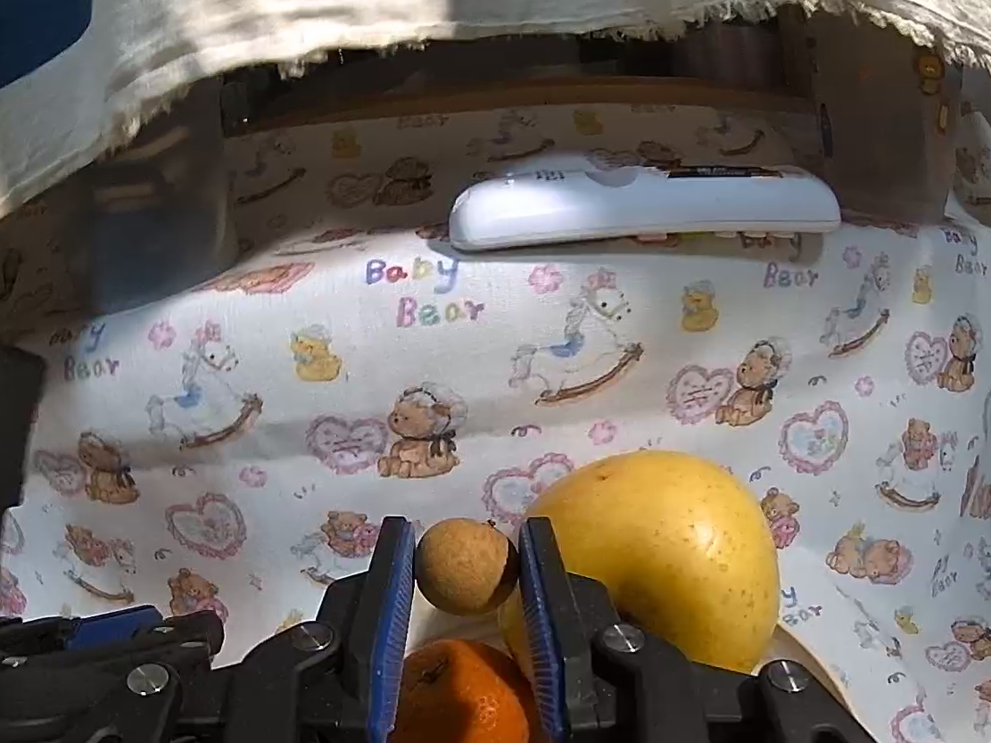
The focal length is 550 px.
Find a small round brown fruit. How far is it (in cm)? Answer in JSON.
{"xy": [467, 564], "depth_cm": 11.3}
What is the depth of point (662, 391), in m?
0.193
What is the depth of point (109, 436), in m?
0.179
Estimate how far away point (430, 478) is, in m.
0.200
